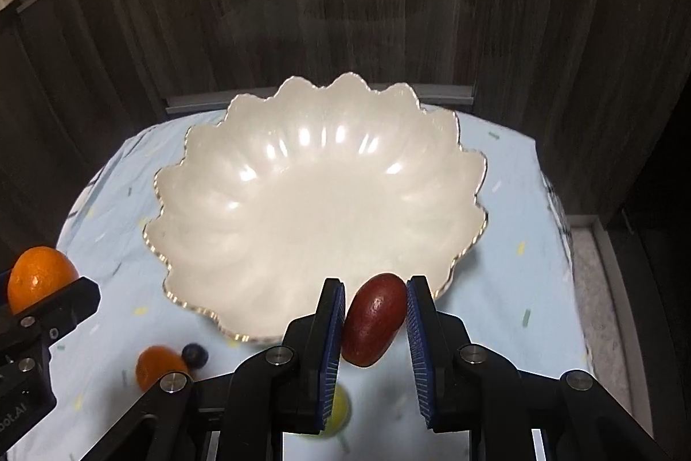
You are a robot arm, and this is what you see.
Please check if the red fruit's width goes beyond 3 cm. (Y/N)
N.
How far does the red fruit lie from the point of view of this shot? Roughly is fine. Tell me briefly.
Looking through the camera, the red fruit is about 10 cm away.
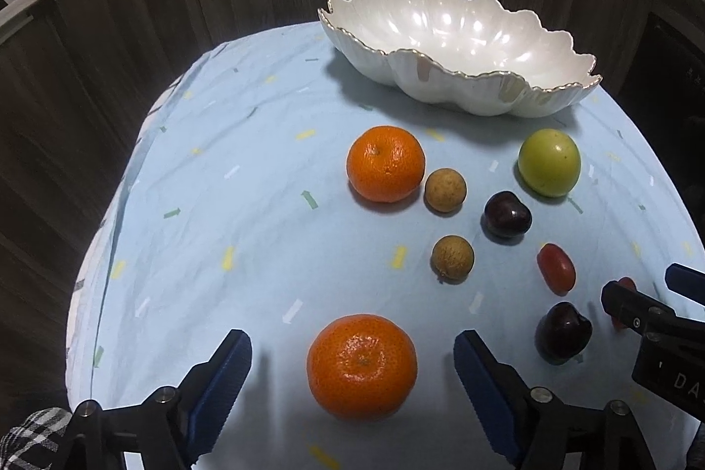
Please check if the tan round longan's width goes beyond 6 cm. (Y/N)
N.
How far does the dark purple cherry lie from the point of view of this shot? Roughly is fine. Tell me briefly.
Looking through the camera, the dark purple cherry is about 16 cm away.
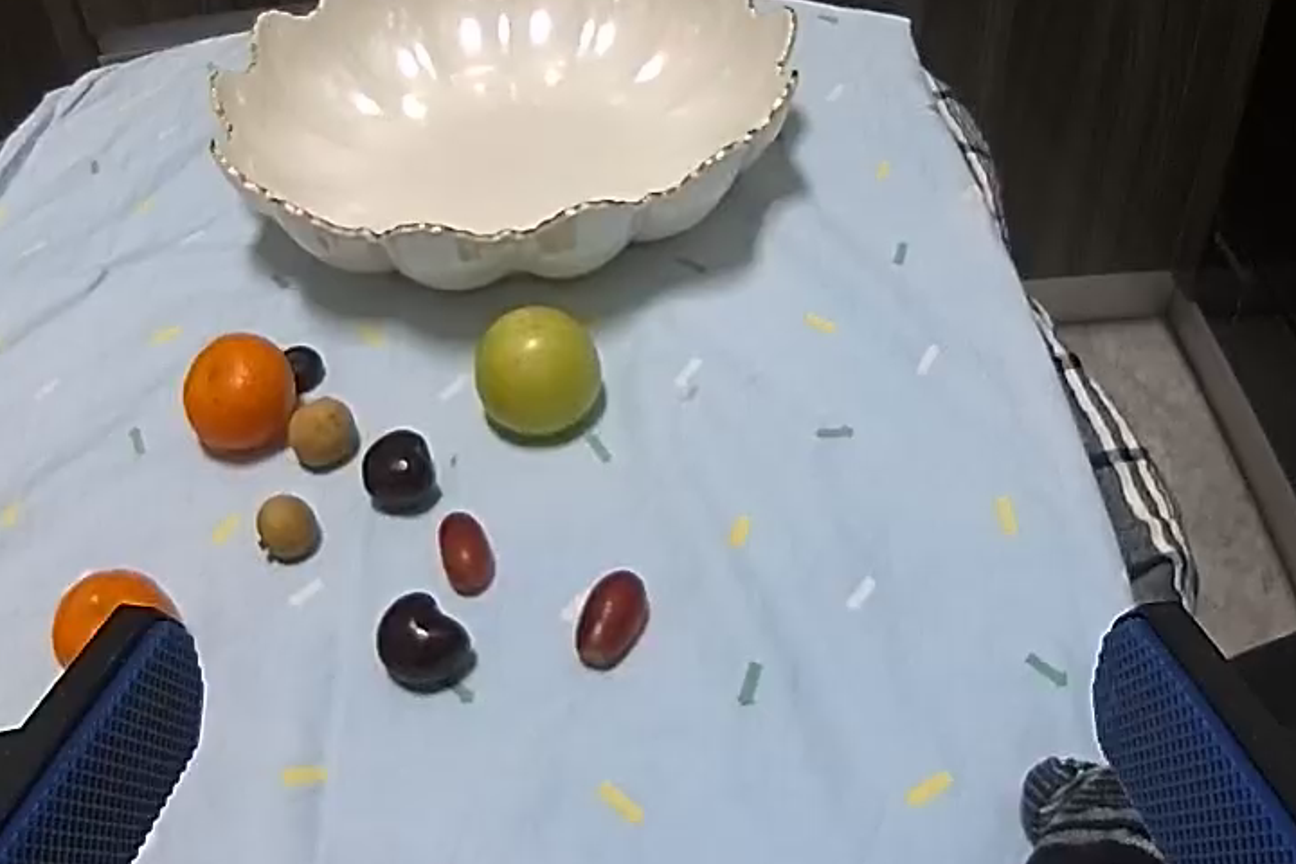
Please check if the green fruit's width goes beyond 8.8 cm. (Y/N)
N.
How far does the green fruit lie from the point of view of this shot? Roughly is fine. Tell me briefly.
Looking through the camera, the green fruit is about 41 cm away.
